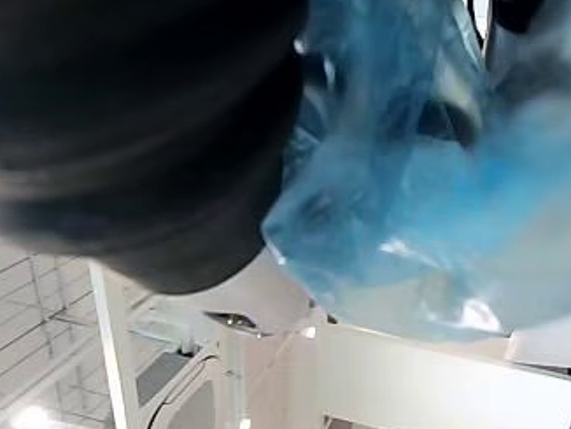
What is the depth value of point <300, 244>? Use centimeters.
Somewhere near 10.0 centimeters.
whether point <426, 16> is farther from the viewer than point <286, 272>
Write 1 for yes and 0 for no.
0
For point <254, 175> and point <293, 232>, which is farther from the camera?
Point <293, 232> is deeper.
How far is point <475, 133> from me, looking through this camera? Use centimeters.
That's 9.1 centimeters.
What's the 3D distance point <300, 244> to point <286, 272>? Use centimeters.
That's roughly 1.5 centimeters.
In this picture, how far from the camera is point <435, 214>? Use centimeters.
Looks like 9.4 centimeters.
